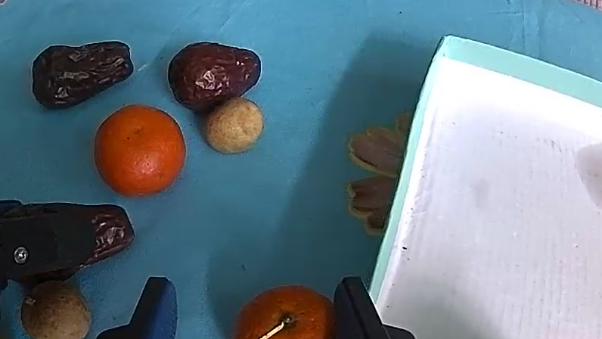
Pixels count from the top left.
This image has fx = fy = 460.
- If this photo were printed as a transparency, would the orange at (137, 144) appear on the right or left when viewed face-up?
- Left
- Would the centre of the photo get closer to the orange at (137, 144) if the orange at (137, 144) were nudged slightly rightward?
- Yes
